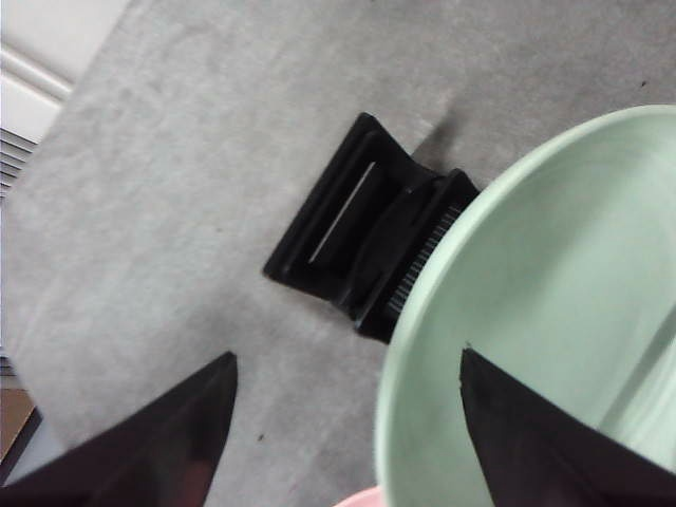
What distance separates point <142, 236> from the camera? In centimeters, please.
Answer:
Approx. 47.2 cm
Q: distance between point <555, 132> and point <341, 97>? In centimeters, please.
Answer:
Approx. 17.3 cm
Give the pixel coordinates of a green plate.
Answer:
<549, 318>
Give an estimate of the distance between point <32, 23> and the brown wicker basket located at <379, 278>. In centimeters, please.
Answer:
I can't answer that: there isn't a brown wicker basket in the photo.
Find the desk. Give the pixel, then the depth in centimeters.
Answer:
<190, 190>, 45.6 cm
